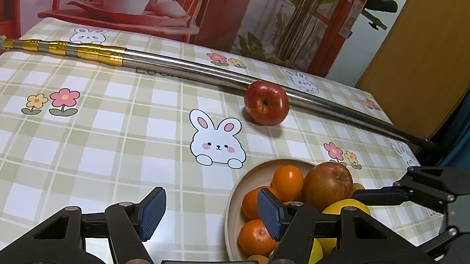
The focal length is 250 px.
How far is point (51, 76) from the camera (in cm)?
29.6
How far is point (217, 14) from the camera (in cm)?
63.2
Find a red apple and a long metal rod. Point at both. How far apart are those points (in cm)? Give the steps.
Red apple: at (265, 99), depth ≈ 33.0 cm
Long metal rod: at (115, 56), depth ≈ 34.2 cm
Gap across the image ≈ 23.0 cm
Depth gap = 34.2 - 33.0 = 1.2 cm
Total distance = sqrt(gap across the image^2 + depth gap^2) = sqrt(23.0^2 + 1.2^2) = 23.0 cm
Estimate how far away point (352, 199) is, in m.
0.204
